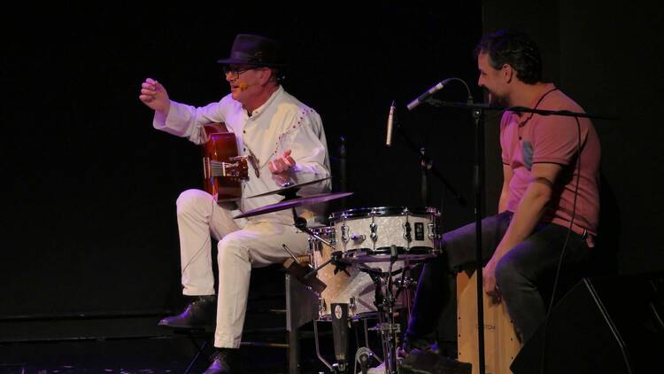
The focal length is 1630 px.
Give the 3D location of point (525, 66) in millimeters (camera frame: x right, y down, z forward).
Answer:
(871, -540, 7348)

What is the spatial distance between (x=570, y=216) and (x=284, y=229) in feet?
7.68

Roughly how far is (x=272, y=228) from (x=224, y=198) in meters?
0.37

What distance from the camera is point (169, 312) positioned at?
11102 mm

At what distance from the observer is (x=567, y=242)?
6.94m

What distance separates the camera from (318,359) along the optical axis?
32.9 feet

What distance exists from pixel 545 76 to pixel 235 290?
222cm

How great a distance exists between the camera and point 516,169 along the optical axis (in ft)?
25.1

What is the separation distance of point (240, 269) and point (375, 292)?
118 cm

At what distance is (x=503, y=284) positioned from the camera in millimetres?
6730

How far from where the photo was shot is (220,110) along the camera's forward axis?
32.9ft

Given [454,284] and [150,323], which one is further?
[150,323]

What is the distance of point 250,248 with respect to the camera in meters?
8.46

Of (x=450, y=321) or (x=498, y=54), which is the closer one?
(x=498, y=54)

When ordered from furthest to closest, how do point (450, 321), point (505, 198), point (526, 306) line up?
point (450, 321)
point (505, 198)
point (526, 306)

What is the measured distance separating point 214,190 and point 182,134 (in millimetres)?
854

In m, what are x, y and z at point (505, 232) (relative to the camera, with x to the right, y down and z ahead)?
(0.77, 0.20, 7.23)

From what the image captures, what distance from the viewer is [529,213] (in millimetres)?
6867

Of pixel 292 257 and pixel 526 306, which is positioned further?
pixel 292 257

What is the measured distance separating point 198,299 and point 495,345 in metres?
2.16

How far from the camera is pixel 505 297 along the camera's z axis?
266 inches

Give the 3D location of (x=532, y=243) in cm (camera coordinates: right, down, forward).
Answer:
(84, 24, 687)

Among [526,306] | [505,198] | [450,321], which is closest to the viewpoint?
[526,306]
